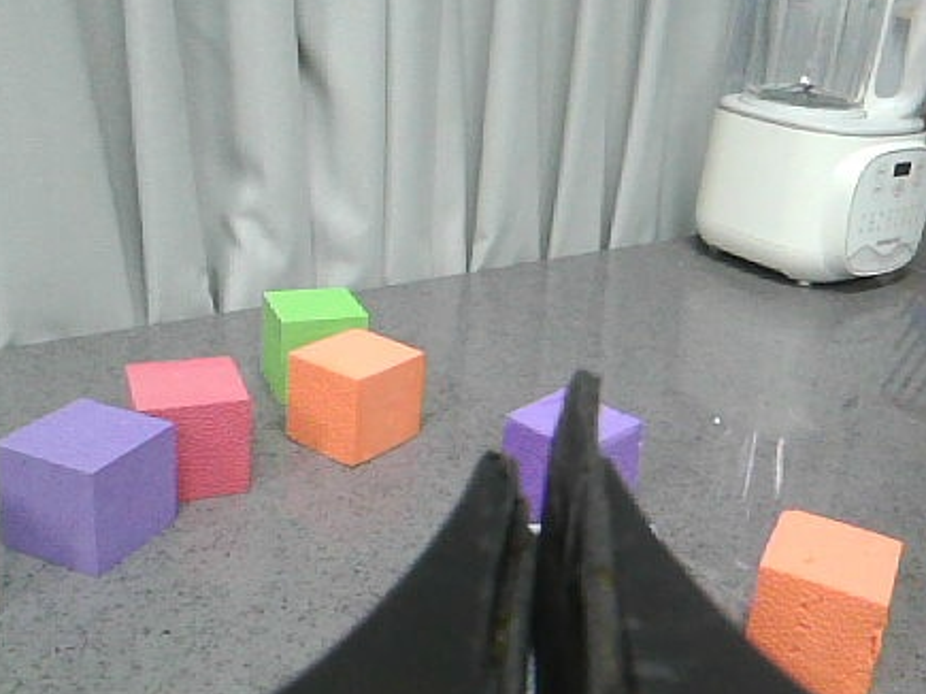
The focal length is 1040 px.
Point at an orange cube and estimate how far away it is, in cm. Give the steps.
Pixel: (824, 580)
Edges: (756, 593), (886, 625)
Apparent size = sqrt((886 - 756)^2 + (625 - 593)^2) = 134 px
True size: about 5.8 cm
Distance from the camera = focal length * true size / apparent size = 1040 * 5.8 / 134 = 45.0 cm
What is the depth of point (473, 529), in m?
0.102
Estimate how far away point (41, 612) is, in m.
0.496
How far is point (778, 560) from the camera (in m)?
0.490
